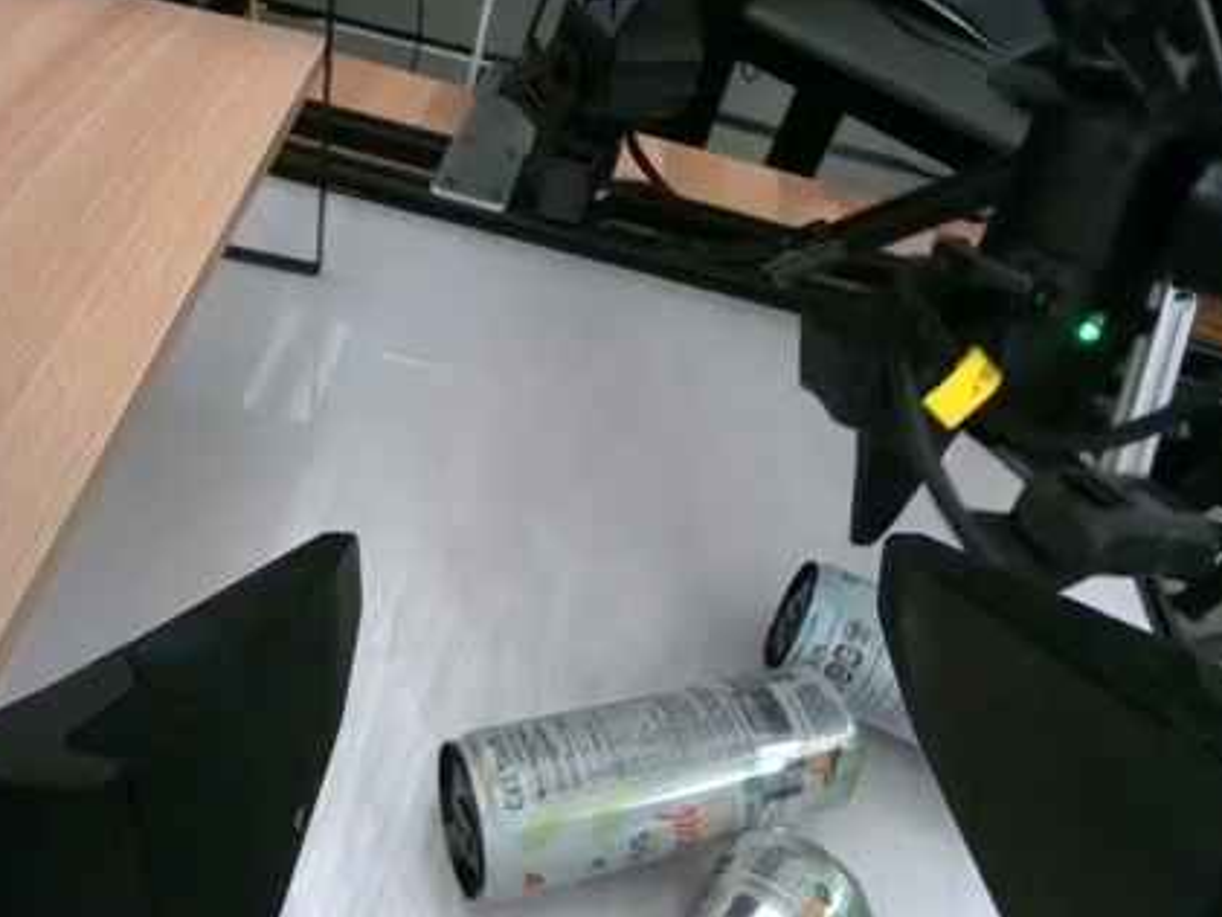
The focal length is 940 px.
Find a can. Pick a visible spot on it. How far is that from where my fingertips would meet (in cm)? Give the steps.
Where the fingertips would meet: pixel (618, 569), depth ≈ 11.0 cm
Can: pixel (590, 790), depth ≈ 31.5 cm
Ahead = object depth − fingertip depth = 31.5 − 11.0 = 20.5 cm
Right of the fingertips ≈ 1.0 cm
Down from the fingertips ≈ 11.1 cm
Distance = √(ahead² + right² + down²) = √(20.5² + 1.0² + 11.1²) = 23.3 cm
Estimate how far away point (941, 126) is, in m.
0.74
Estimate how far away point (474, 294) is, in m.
0.57
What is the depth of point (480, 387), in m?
0.52
